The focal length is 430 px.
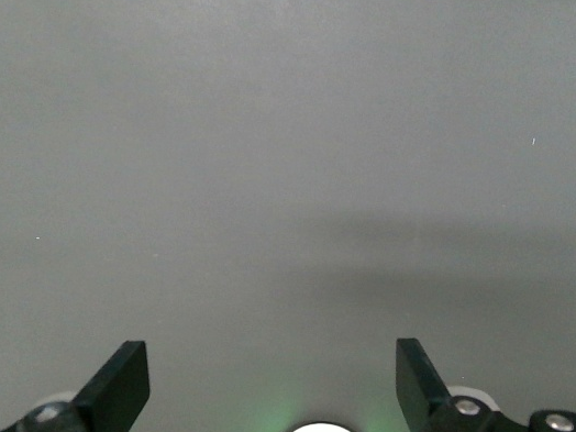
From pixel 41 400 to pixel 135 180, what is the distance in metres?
0.439

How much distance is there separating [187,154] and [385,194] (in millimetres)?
282

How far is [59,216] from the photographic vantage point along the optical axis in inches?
25.51

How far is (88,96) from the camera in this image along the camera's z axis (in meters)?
0.594

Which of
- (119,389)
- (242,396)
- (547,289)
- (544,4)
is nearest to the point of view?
(119,389)

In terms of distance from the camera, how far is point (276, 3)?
53.5cm

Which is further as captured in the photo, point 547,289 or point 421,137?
point 547,289

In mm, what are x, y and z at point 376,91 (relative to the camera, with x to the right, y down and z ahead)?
(116, -163, 550)

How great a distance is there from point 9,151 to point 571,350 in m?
0.876

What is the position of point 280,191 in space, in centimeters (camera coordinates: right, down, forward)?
(-1.0, -3.4, 60.0)

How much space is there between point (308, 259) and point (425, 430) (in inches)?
20.81

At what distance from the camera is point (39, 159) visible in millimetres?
627

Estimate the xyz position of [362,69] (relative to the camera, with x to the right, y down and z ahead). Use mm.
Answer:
(96, -190, 545)

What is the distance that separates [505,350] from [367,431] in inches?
9.98

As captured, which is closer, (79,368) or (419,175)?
(419,175)

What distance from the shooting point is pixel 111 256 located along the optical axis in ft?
2.155

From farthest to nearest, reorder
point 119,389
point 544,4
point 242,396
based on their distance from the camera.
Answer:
point 242,396 → point 544,4 → point 119,389

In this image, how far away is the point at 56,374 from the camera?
2.388 feet

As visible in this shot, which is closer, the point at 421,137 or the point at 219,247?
the point at 421,137

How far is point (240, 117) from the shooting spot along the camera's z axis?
57.9 cm

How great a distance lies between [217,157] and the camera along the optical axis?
1.961 ft

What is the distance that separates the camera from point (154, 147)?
23.77 inches

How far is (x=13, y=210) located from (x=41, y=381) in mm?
301
